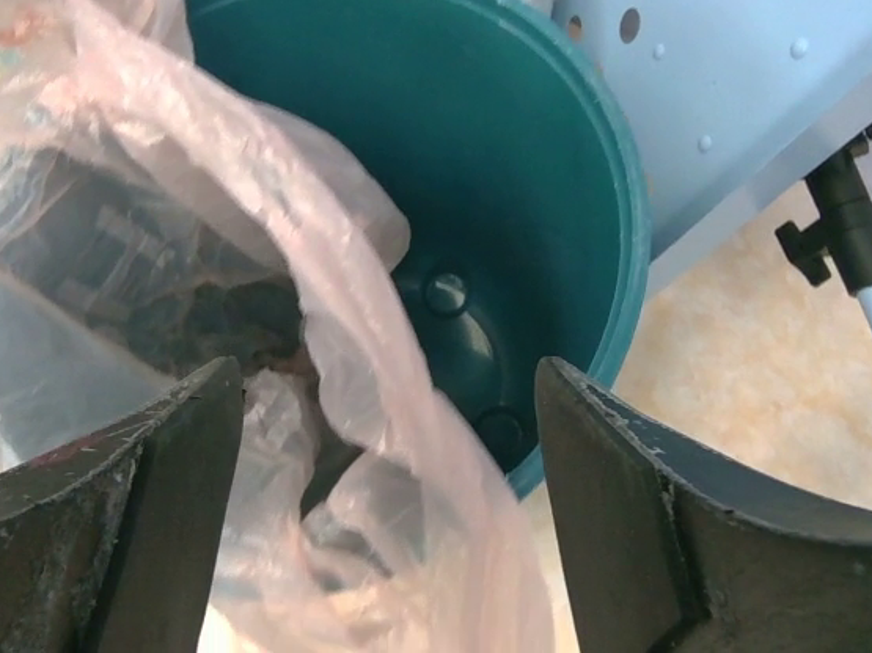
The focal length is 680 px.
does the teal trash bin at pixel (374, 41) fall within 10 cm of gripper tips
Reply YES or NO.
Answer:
NO
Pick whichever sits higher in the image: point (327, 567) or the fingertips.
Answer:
the fingertips
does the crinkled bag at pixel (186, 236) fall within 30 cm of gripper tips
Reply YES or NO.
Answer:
YES
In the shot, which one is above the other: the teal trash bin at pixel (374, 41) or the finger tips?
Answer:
the teal trash bin at pixel (374, 41)
